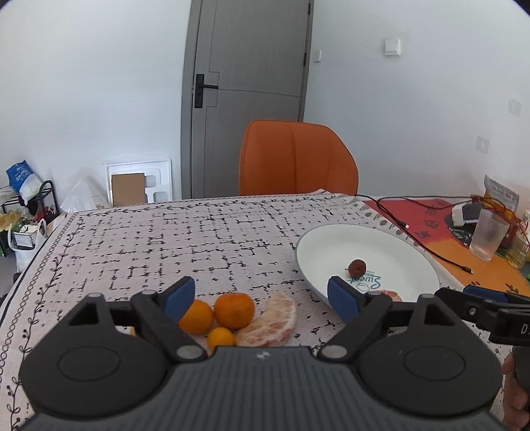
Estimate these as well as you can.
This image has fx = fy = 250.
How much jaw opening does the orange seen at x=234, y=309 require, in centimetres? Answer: ~4.0 centimetres
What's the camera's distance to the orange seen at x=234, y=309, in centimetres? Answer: ~22.3 centimetres
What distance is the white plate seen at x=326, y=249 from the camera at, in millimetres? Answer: ~353 millimetres
